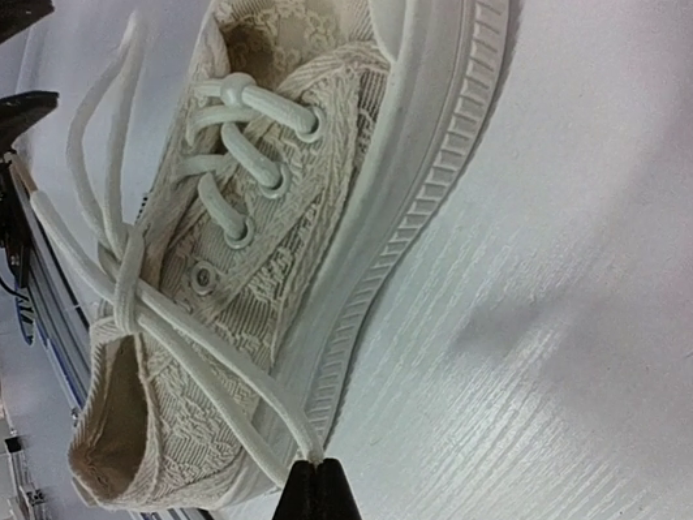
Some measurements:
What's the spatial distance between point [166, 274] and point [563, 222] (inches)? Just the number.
4.3

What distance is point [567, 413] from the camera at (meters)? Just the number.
0.116

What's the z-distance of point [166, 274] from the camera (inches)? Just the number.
4.5

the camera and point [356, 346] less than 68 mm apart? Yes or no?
no

